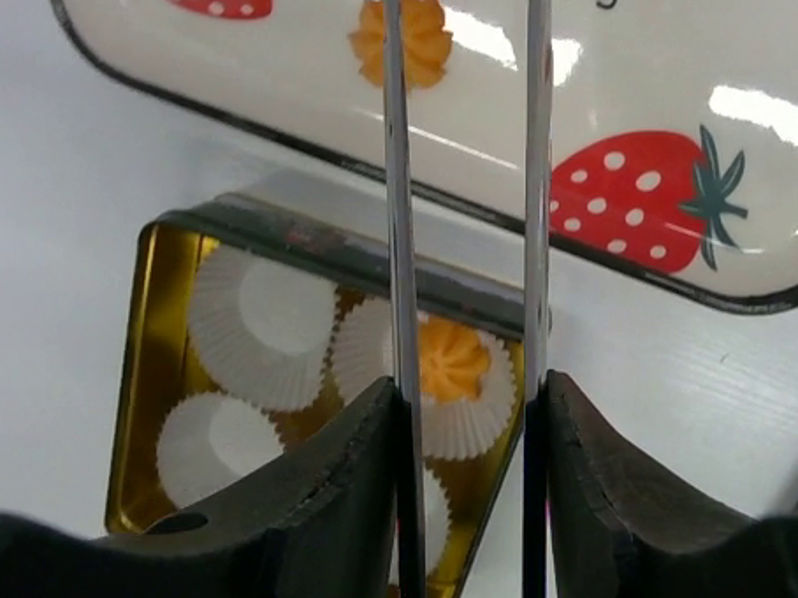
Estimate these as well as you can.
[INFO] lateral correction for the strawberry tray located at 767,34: right
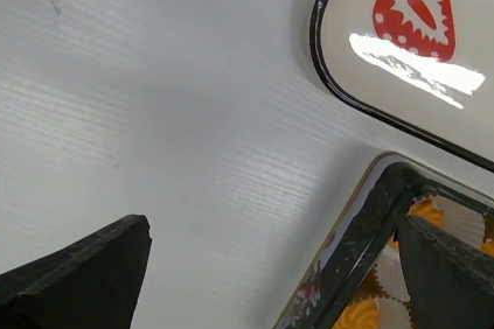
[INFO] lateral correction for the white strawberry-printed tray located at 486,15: right
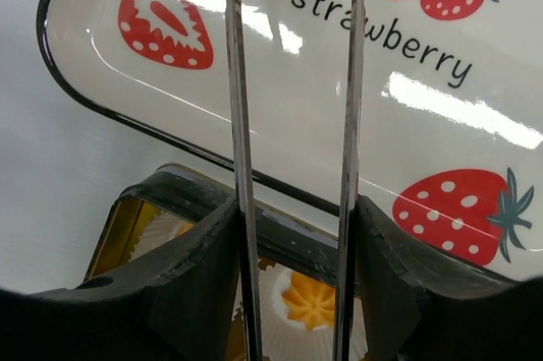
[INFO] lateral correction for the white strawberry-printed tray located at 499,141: right
